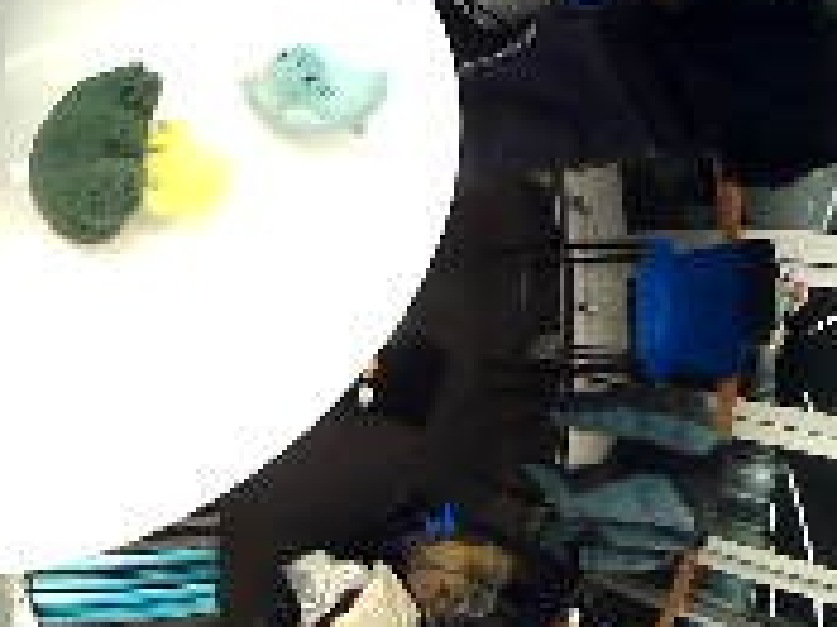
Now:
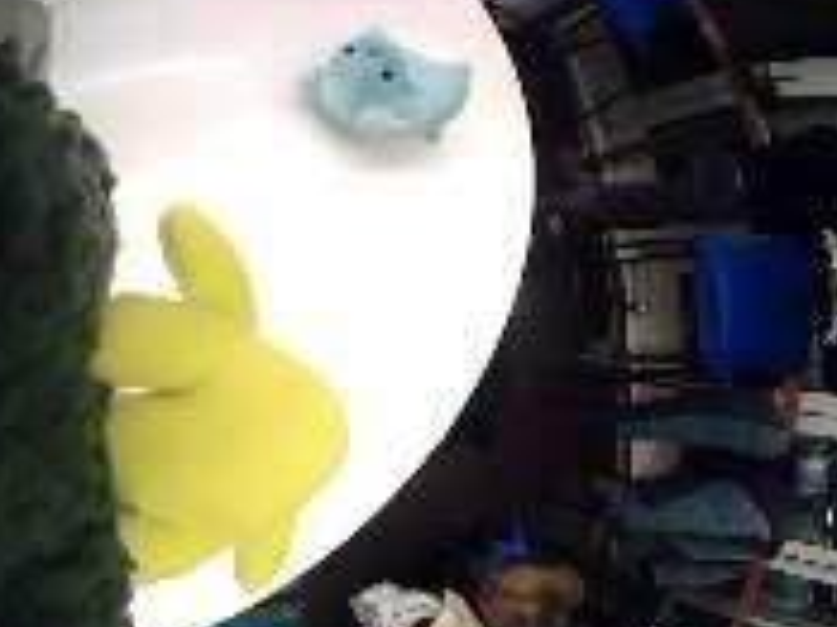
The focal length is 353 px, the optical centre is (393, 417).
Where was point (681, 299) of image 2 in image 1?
[629, 300]
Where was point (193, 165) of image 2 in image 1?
hidden
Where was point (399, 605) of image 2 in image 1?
[331, 574]
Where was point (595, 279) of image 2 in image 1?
[543, 278]
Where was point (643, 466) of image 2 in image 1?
[578, 458]
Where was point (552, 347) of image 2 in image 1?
[495, 337]
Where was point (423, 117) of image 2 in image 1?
[340, 115]
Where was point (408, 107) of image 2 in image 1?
[327, 107]
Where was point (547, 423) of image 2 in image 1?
[485, 410]
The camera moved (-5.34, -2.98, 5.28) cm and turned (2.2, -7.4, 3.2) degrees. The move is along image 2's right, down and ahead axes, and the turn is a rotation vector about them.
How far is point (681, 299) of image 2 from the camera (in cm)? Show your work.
In image 1: (629, 300)
Lens distortion: too large to triangulate
Depth by eye ≈ 170.2 cm
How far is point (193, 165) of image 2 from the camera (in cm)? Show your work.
In image 1: hidden, so can't triangulate
Depth by eye ≈ 20.7 cm
